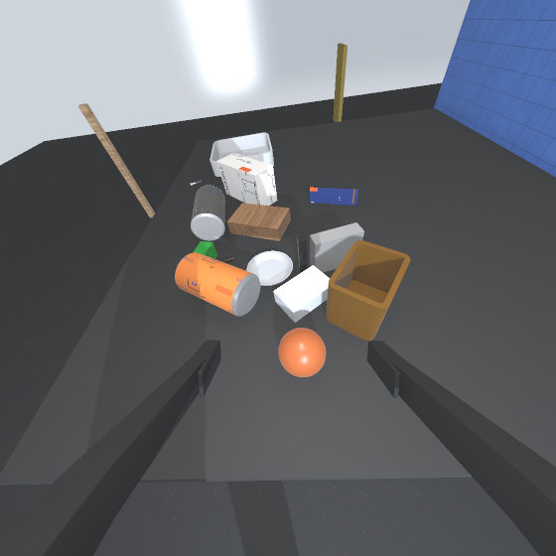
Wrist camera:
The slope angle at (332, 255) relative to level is 90 degrees.
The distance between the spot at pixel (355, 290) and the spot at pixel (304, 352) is 15.4 cm.
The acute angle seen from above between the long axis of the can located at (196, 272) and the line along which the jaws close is 29 degrees.
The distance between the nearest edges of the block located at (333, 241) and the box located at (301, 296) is 0.5 cm.
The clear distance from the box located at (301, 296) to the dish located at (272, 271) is 1.8 cm.
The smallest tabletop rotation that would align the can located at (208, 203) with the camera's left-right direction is 81 degrees.
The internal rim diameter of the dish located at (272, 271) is 7.7 cm.
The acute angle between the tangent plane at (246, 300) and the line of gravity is 0 degrees.
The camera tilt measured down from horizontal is 49 degrees.
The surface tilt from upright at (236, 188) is 0 degrees.
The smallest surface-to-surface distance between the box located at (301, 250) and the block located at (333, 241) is 0.6 cm.
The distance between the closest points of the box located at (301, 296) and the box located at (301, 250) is 1.5 cm.
